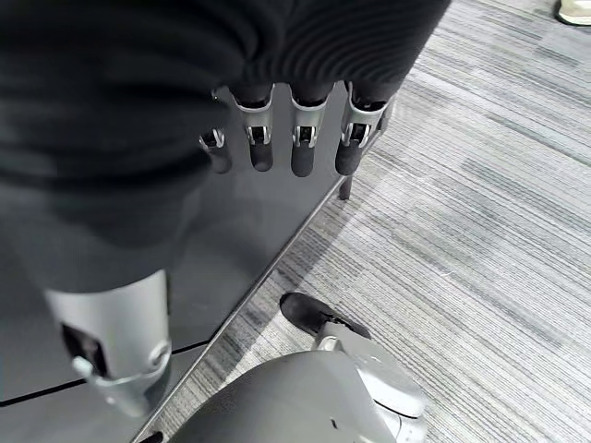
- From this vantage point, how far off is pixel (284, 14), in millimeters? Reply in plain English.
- Pixel (284, 14) appears at a camera distance of 59 mm.
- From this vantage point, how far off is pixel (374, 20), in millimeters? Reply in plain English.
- Pixel (374, 20) appears at a camera distance of 65 mm.
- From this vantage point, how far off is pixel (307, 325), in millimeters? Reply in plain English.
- Pixel (307, 325) appears at a camera distance of 539 mm.
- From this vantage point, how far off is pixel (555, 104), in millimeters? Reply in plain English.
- Pixel (555, 104) appears at a camera distance of 574 mm.
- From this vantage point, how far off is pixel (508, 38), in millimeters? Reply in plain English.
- Pixel (508, 38) appears at a camera distance of 631 mm.
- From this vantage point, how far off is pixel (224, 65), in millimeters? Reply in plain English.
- Pixel (224, 65) appears at a camera distance of 58 mm.
